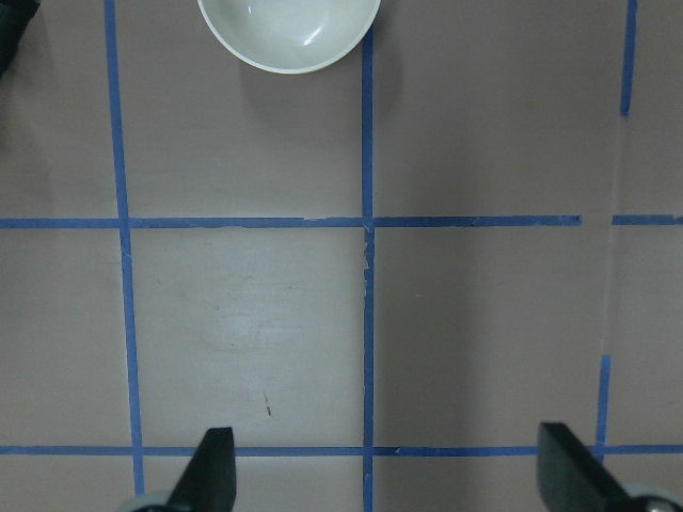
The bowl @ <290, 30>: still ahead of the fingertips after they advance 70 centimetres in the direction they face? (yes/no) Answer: No
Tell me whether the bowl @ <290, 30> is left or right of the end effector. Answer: I'm going with left.
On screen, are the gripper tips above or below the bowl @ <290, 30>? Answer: In the image, the gripper tips are below the bowl @ <290, 30>.
